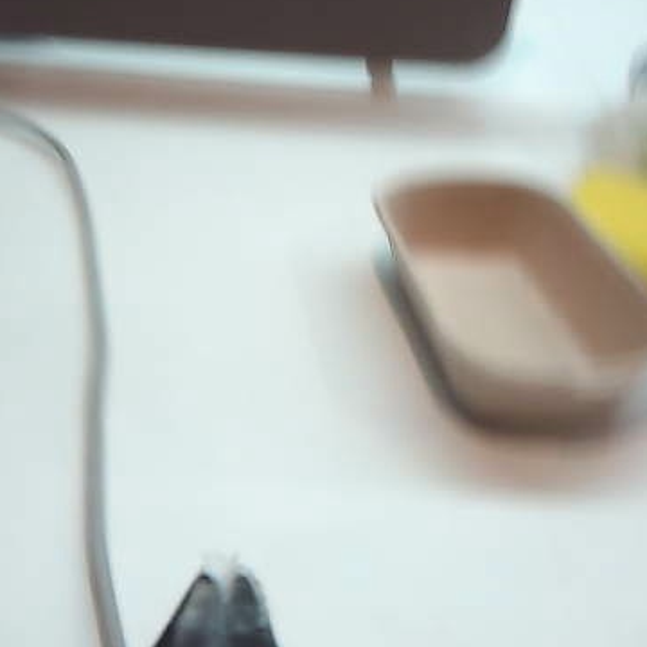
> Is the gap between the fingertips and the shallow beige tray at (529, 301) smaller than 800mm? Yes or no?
yes
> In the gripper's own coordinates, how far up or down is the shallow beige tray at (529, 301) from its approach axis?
173mm down
